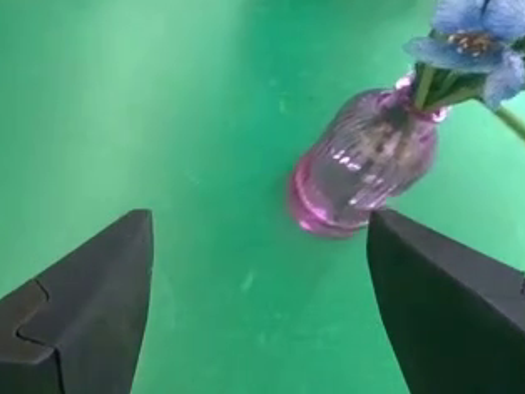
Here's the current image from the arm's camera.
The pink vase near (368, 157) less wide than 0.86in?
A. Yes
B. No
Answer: B
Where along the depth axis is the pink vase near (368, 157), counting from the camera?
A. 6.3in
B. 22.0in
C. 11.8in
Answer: C
